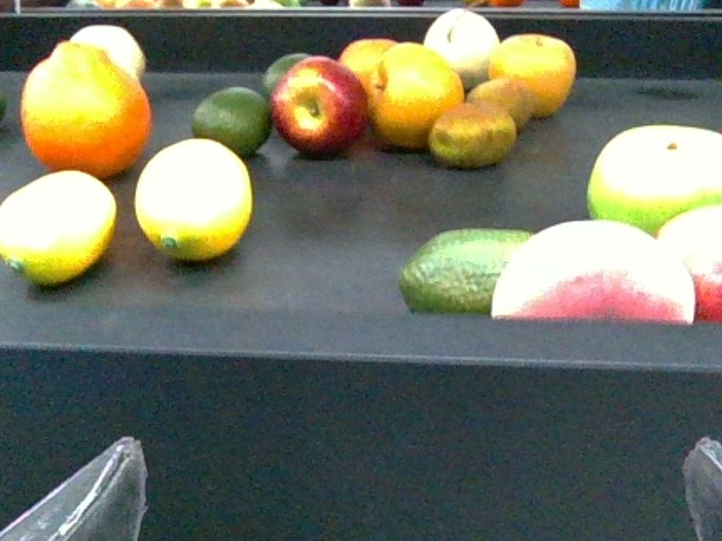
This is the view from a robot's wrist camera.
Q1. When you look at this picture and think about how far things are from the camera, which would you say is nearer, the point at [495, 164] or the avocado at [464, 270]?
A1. The avocado at [464, 270].

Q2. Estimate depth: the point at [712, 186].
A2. 37.7 cm.

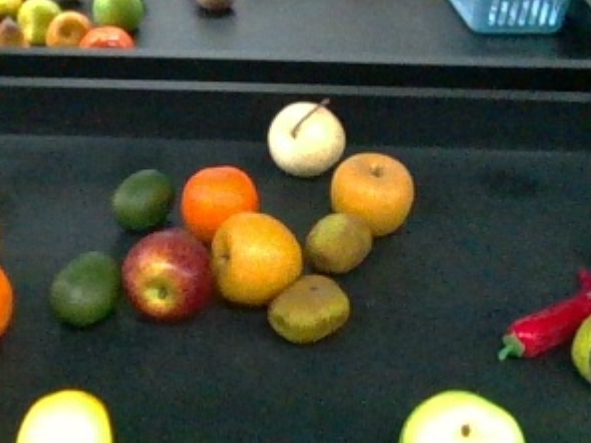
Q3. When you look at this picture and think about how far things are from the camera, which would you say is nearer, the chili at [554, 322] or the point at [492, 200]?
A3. The chili at [554, 322].

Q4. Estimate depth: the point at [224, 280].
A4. 72.5 cm.

